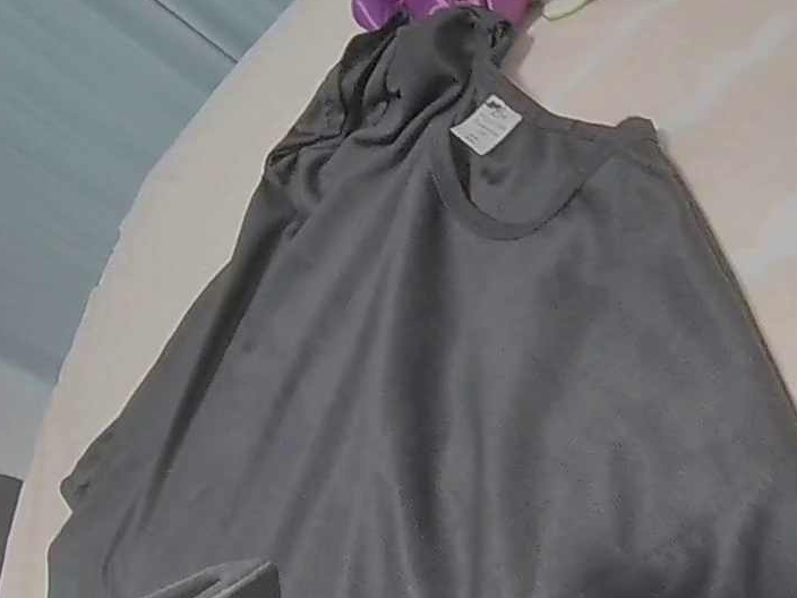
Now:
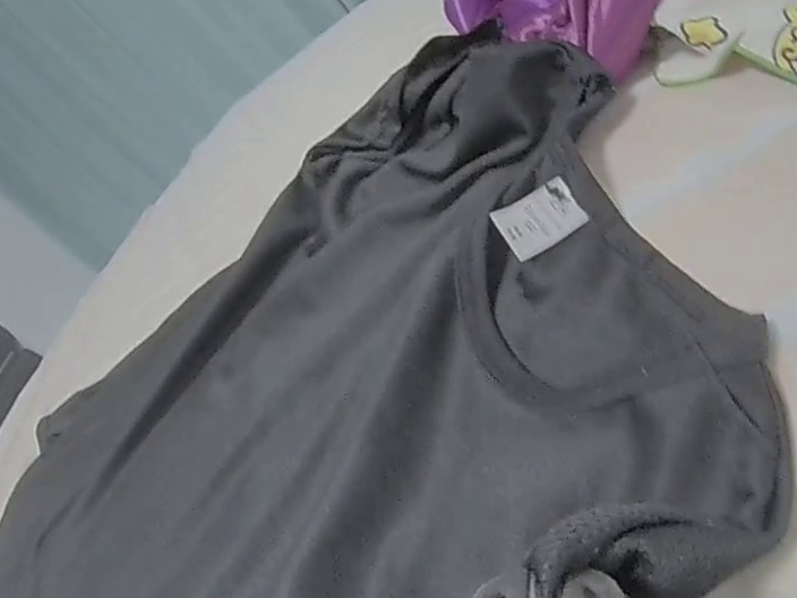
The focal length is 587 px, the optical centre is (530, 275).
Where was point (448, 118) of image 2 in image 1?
[384, 96]
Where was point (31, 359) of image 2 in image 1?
[7, 481]
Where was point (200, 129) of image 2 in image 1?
[118, 211]
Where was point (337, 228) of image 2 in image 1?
[314, 203]
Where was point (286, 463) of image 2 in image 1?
[337, 365]
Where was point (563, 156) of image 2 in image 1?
[492, 81]
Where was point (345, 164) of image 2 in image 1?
[304, 157]
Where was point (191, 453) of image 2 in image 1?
[240, 413]
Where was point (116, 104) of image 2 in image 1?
[29, 207]
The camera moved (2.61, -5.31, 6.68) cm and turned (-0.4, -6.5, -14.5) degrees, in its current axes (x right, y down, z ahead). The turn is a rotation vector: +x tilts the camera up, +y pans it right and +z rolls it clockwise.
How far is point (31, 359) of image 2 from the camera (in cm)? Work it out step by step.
Same point in image 1: (7, 481)
Lens distortion: too large to triangulate
Depth ≈ 180.2 cm
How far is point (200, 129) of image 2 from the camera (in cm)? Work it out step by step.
Same point in image 1: (118, 211)
Lens distortion: too large to triangulate
Depth ≈ 179.2 cm
